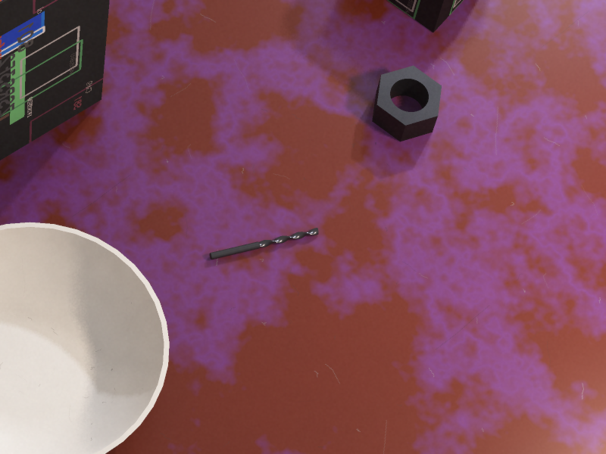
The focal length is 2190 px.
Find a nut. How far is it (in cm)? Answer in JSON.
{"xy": [414, 89], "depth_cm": 137.3}
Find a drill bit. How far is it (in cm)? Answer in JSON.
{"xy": [260, 244], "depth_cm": 131.6}
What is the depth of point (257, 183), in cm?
133.9
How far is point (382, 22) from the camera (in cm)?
140.6
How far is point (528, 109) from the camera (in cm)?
138.9
